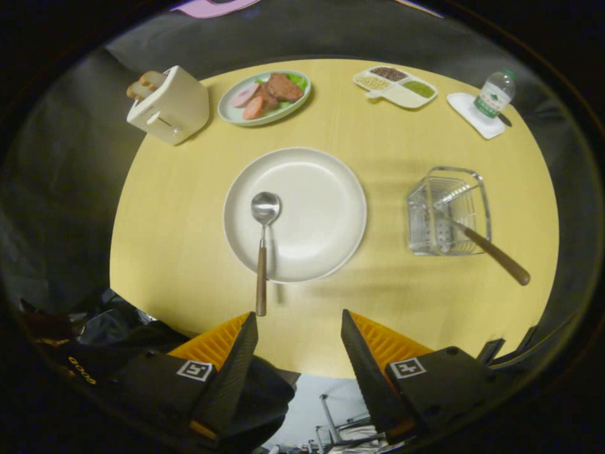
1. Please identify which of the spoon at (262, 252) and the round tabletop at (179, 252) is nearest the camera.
the spoon
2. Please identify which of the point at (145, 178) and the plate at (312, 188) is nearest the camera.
the plate at (312, 188)
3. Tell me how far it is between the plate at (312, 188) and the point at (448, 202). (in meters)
0.204 m
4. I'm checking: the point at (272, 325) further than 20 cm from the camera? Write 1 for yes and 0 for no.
1
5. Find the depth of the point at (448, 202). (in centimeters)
23.9 cm
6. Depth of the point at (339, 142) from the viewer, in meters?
0.317 m
